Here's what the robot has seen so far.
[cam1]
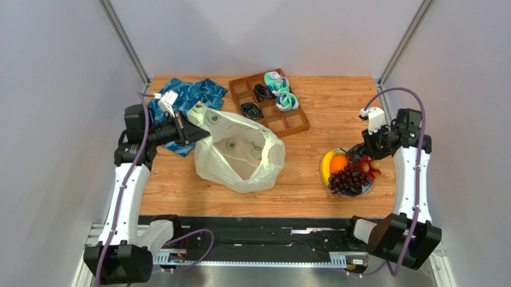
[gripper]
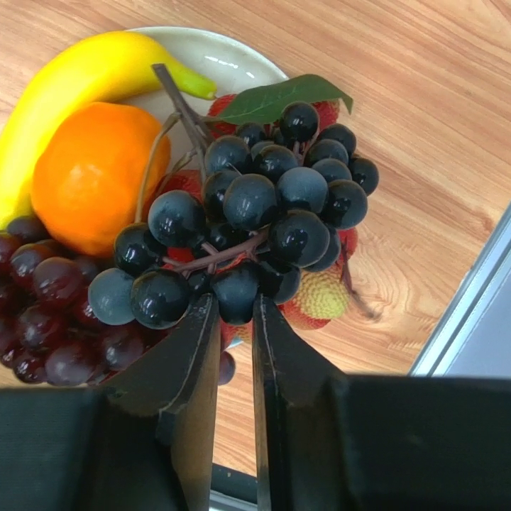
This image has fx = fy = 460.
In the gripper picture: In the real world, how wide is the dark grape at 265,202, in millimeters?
17 mm.

